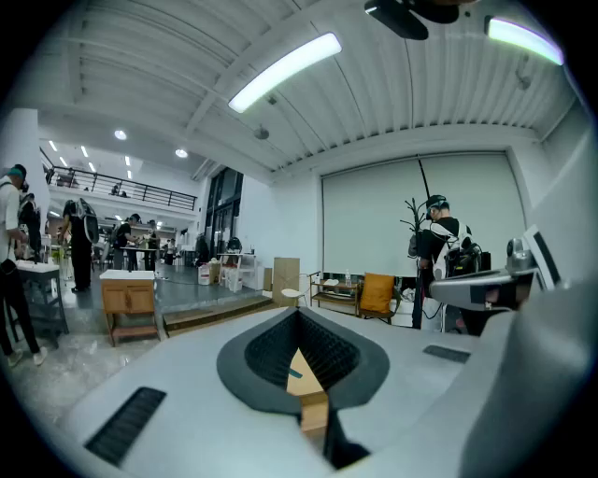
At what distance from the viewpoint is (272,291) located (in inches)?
107.68

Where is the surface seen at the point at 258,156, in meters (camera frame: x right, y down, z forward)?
(-0.750, -1.612, 2.468)

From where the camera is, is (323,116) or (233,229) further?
(233,229)

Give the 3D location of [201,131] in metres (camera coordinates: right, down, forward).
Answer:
(-1.472, -1.669, 1.612)

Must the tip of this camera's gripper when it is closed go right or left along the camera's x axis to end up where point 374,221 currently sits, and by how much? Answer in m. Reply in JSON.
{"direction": "right", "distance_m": 1.200}

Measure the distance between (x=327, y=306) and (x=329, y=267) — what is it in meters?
0.663

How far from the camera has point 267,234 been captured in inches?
120.70

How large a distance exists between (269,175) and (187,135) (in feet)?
5.956

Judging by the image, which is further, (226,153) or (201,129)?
(226,153)

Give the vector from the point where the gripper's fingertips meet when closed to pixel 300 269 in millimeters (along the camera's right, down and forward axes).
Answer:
(51, 487, 2388)

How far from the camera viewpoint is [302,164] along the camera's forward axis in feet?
8.498

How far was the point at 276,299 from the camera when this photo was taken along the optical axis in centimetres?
262.9

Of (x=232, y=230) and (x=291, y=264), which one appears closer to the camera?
(x=291, y=264)

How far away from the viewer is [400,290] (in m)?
1.769

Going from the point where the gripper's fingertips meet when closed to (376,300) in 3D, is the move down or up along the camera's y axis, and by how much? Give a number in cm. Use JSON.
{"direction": "down", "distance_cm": 70.9}

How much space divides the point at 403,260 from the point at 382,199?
0.994 m

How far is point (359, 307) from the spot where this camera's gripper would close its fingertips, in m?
1.891

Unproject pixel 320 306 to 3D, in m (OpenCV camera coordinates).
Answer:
(0.394, 1.116, 2.189)

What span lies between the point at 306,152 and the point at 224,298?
3014 millimetres

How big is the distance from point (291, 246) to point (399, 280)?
1.922m

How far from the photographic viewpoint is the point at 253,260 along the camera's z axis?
298.1cm

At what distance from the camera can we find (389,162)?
6.377 feet

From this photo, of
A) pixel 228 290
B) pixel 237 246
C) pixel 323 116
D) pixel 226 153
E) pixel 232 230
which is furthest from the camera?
pixel 232 230

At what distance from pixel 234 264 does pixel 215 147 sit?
237.4 centimetres

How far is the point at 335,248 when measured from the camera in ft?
7.806

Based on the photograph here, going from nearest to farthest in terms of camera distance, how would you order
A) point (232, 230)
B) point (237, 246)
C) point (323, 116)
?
1. point (323, 116)
2. point (237, 246)
3. point (232, 230)

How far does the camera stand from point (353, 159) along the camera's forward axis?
211.1 centimetres
